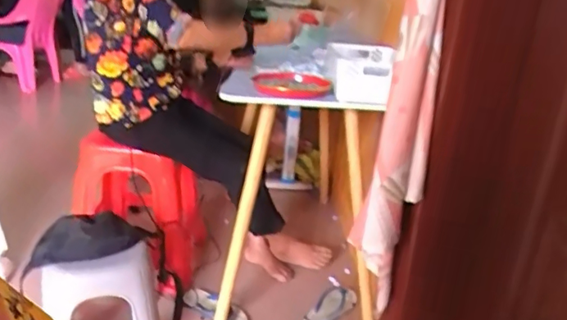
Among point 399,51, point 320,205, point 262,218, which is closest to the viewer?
point 399,51

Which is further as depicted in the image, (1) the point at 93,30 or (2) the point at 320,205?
(2) the point at 320,205

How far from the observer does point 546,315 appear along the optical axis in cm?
121.3

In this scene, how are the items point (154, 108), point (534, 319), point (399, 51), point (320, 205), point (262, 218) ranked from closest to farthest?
point (534, 319) → point (399, 51) → point (154, 108) → point (262, 218) → point (320, 205)

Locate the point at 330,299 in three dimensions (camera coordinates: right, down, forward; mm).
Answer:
(155, 460, 1726)

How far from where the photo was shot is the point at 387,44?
1462mm

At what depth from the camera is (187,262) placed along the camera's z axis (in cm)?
171.8

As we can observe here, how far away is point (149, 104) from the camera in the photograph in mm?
1524

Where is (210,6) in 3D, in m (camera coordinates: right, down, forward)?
(-0.328, -0.683, 2.355)

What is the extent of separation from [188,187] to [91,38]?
535 millimetres

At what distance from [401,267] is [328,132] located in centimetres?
72.8

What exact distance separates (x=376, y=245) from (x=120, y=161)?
0.83m

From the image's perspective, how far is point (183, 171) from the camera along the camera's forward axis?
5.277ft

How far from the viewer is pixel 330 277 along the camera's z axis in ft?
6.05

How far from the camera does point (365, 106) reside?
138.9cm

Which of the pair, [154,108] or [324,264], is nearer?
[154,108]

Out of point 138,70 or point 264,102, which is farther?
point 138,70

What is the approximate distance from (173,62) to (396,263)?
2.942ft

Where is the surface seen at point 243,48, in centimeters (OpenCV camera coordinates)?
(-11.0, -30.7, 145.5)

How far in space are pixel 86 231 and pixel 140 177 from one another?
312mm

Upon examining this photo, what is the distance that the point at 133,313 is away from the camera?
1.34 m

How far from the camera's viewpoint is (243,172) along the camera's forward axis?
152.8cm

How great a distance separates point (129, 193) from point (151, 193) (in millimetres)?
455
